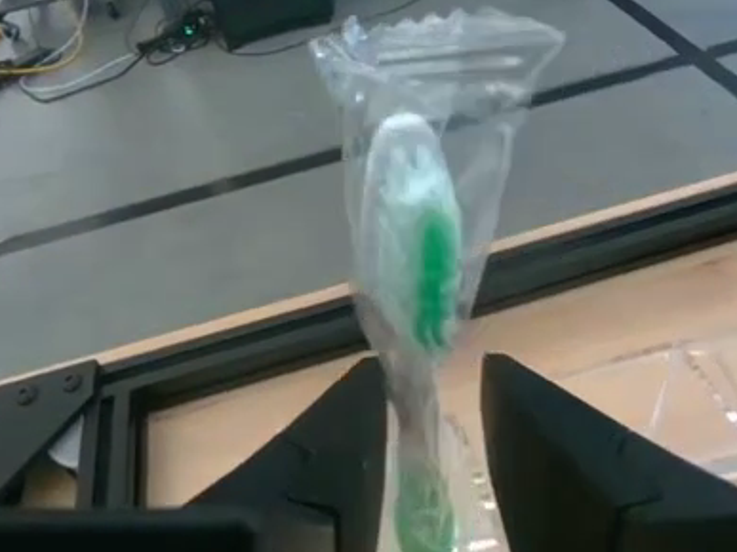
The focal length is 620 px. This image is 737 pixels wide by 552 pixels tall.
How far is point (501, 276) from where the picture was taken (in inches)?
11.25

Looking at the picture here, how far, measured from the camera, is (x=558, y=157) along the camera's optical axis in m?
1.791

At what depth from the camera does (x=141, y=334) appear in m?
1.601

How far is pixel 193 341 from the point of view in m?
0.286

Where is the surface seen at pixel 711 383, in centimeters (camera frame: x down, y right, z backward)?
(4.4, 14.0, -24.8)

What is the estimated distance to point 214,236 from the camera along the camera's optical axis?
1823 mm

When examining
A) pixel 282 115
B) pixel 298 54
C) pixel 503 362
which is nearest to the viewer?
pixel 503 362

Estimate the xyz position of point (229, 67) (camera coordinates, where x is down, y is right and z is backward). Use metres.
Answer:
(-0.868, -0.577, -2.571)

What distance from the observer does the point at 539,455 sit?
0.077 metres

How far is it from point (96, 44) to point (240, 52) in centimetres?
83.7

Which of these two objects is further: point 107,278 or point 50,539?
point 107,278

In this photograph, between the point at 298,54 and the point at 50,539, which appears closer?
the point at 50,539

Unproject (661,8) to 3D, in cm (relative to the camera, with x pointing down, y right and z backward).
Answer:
(-101.7, 111.5, -229.4)

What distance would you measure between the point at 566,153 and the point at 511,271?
5.346 ft

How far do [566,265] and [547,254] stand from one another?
1.0 centimetres

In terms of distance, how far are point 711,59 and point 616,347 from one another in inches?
84.20

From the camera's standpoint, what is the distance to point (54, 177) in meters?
2.216

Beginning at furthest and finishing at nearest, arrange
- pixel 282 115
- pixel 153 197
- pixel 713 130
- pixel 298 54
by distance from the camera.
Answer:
pixel 298 54, pixel 282 115, pixel 153 197, pixel 713 130

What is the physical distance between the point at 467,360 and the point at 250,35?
2.712m

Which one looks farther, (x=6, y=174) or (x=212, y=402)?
(x=6, y=174)

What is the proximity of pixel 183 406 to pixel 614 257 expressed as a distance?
21.2 centimetres

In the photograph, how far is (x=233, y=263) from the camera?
67.96 inches

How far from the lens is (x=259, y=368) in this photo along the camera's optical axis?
28.3 centimetres
